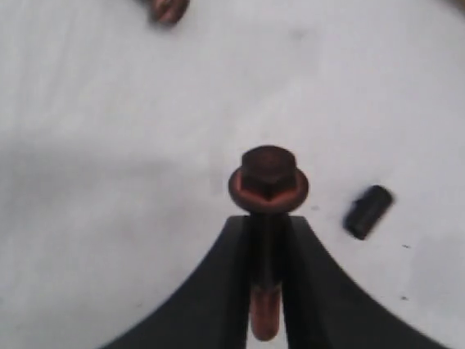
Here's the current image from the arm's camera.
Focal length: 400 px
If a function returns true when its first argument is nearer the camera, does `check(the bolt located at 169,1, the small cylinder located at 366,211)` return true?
yes
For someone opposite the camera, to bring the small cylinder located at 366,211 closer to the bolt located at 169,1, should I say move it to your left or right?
right
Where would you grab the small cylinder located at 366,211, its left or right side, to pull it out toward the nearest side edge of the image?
right
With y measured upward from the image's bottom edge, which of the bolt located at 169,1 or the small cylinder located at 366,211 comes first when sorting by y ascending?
the small cylinder
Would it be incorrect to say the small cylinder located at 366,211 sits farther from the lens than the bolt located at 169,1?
no
